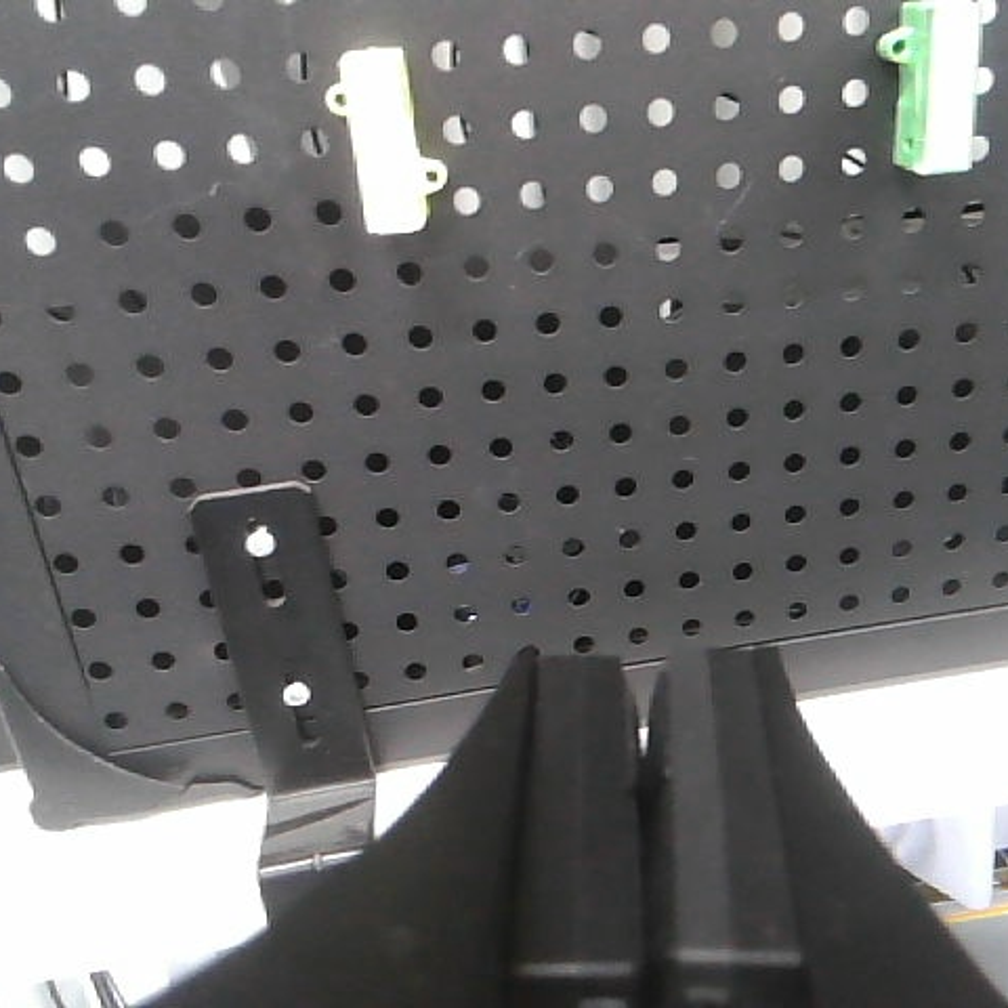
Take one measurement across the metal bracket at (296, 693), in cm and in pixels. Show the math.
Physical size: about 3.0 cm
Opposite edges: (243, 704), (355, 683)
Size in the image = sqrt((355 - 243)^2 + (704 - 683)^2) = 114 px
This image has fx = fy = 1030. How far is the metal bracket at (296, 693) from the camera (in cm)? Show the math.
Distance = focal length * physical size / size in the image = 1030 * 3.0 / 114 = 27.1 cm
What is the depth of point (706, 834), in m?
0.080
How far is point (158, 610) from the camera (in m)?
0.276
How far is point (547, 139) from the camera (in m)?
0.248
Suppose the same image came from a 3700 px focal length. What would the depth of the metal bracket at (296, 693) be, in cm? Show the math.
Distance = focal length * physical size / size in the image = 3700 * 3.0 / 114 = 97.4 cm
